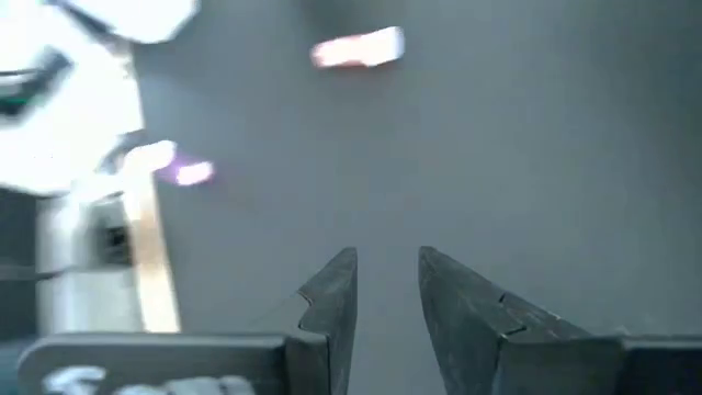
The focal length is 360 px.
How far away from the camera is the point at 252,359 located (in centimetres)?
3.5

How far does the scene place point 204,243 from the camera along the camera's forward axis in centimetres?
37.3

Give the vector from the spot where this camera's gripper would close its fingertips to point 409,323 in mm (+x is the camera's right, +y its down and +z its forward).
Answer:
(31, 70, 146)

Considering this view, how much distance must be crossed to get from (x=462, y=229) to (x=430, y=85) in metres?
0.125

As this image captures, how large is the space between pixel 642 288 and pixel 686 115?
107 mm

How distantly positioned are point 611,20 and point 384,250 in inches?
8.99

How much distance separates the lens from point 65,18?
0.531 metres

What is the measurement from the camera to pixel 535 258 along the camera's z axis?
229 millimetres

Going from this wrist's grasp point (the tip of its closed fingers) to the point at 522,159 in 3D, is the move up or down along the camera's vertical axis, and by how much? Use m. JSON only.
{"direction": "up", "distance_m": 0.047}

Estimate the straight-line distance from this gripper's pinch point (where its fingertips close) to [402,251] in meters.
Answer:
0.166

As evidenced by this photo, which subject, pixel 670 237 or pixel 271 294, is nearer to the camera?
pixel 670 237

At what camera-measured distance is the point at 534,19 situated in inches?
10.60

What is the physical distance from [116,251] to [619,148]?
1.495 feet

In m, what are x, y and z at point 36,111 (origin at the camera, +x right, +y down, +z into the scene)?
(-0.593, -0.166, 0.660)

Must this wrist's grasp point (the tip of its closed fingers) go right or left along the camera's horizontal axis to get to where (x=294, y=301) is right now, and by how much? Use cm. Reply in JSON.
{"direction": "left", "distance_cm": 2.2}

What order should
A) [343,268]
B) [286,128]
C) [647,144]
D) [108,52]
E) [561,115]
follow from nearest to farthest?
[343,268] < [647,144] < [561,115] < [286,128] < [108,52]

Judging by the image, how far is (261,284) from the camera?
32.5 centimetres

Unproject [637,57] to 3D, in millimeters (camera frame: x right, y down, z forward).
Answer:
(188, -93, 231)

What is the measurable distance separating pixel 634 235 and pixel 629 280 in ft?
0.088

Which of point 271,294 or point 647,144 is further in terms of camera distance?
point 271,294

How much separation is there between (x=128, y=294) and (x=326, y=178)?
27.8cm

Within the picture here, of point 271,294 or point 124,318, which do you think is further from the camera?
point 124,318

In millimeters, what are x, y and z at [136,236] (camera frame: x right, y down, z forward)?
(-253, 43, 413)

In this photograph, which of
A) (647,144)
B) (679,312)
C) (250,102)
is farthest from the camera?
(250,102)

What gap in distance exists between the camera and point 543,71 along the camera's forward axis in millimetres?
256

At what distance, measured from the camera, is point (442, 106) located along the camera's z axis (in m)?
0.286

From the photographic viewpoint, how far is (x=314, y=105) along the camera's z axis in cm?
35.1
